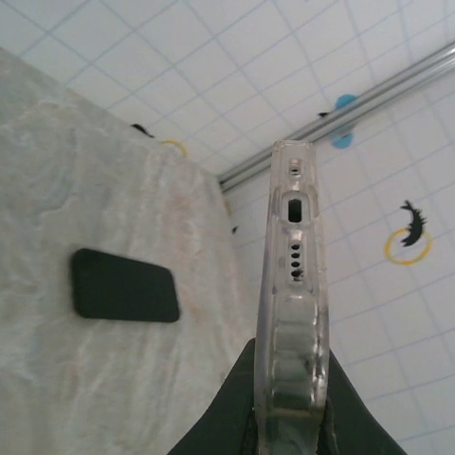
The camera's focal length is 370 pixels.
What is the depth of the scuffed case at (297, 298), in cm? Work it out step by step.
True size ≈ 1.2 cm
Opposite edges: (261, 297), (327, 300)
Apparent size = √((327 − 261)² + (300 − 297)²) = 66 px
Distance from the camera = focal length × true size ÷ apparent size = 370 × 1.2 ÷ 66 = 6.7 cm
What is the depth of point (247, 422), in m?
0.06
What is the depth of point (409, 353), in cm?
62.4
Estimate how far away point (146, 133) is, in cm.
64.5
